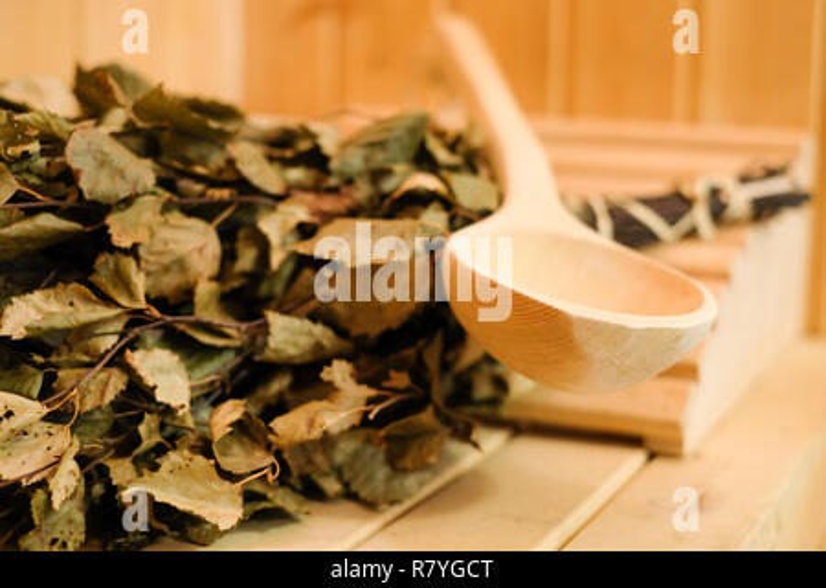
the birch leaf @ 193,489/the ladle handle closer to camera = birch leaf
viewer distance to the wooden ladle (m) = 0.732
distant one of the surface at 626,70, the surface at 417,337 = surface at 626,70
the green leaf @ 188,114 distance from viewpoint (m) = 0.716
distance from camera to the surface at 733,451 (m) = 0.821
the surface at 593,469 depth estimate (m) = 0.788
